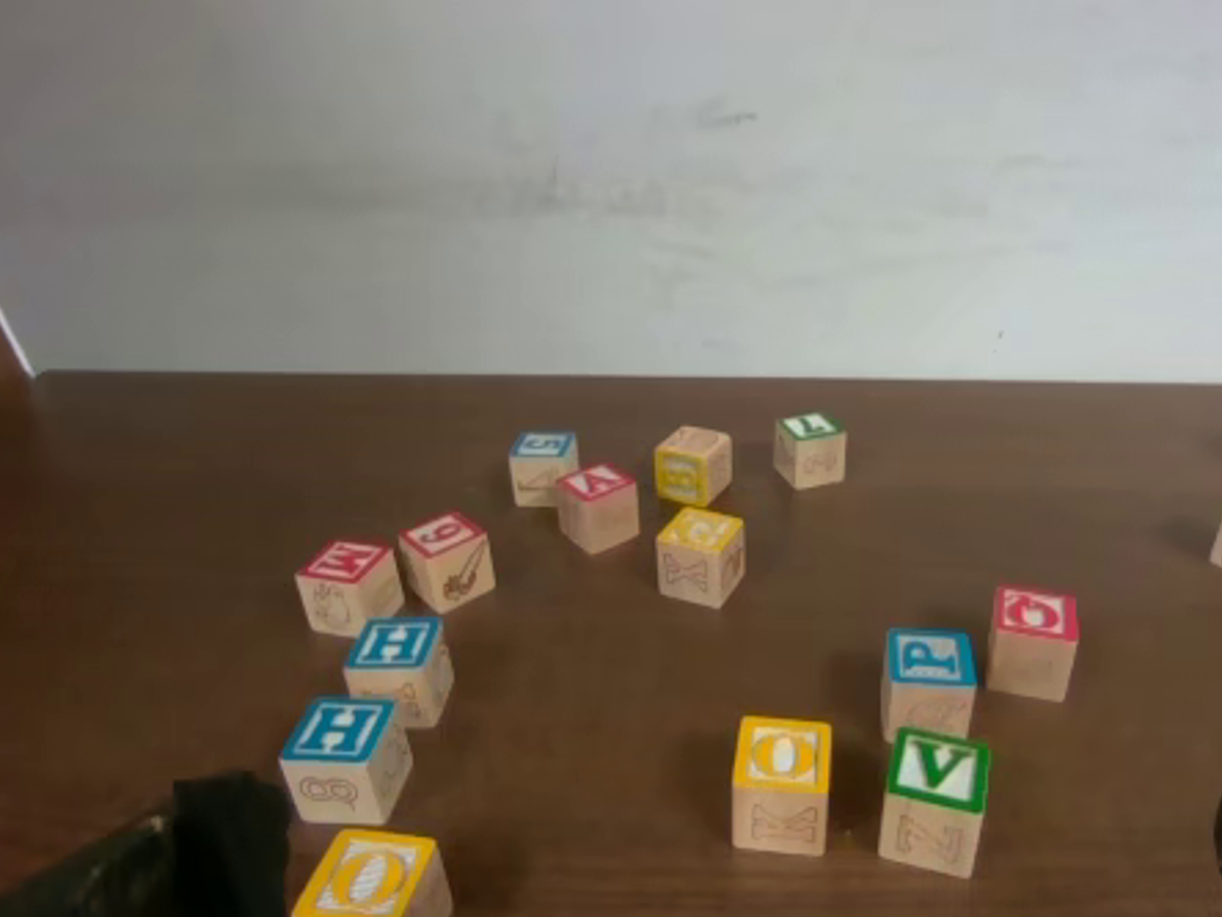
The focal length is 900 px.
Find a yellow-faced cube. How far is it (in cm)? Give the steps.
Location: (703, 541)
Edges: (689, 601), (711, 513)
Apparent size = sqrt((711 - 689)^2 + (601 - 513)^2) = 91 px
Actual size: about 4.1 cm
Depth = focal length * actual size / apparent size = 900 * 4.1 / 91 = 40.5 cm
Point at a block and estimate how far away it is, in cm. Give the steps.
Location: (783, 747)
Edges: (776, 852), (785, 720)
Apparent size = sqrt((785 - 776)^2 + (852 - 720)^2) = 132 px
Actual size: about 4.2 cm
Depth = focal length * actual size / apparent size = 900 * 4.2 / 132 = 28.6 cm
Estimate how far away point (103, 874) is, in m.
0.071
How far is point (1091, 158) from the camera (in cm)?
54.1
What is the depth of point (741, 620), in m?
0.396
